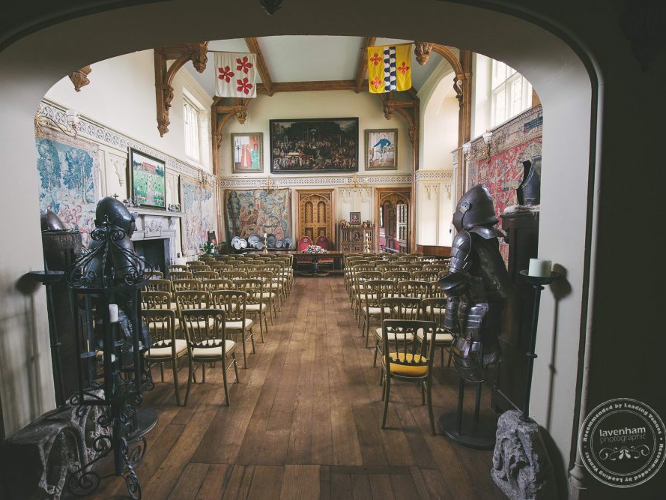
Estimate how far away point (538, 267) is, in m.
1.802
